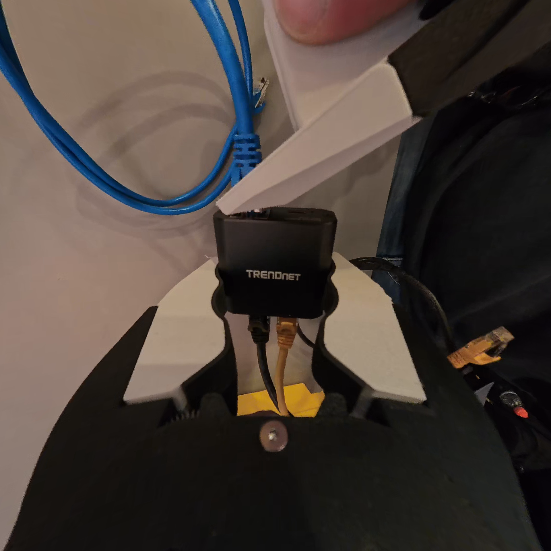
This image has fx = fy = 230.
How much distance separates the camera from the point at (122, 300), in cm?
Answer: 23.3 centimetres.
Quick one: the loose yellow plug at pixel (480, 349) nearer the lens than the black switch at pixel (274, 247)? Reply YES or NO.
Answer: NO.
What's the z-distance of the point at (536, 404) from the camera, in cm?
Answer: 56.4 centimetres.
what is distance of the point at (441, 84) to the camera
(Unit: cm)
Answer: 4.9 centimetres.
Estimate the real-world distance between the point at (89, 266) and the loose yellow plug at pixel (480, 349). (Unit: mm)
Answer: 310 millimetres.
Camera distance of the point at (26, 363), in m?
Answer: 0.226 metres.
